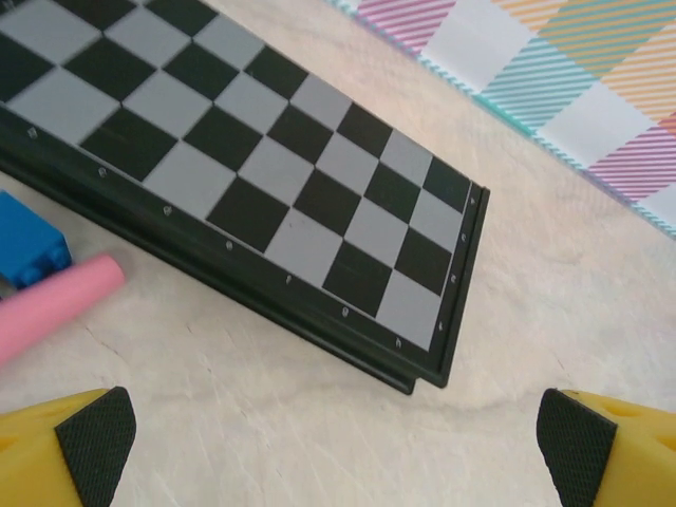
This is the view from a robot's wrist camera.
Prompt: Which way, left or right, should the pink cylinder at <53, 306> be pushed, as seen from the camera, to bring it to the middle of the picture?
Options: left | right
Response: right

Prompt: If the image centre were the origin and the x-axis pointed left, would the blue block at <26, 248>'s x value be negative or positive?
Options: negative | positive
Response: positive

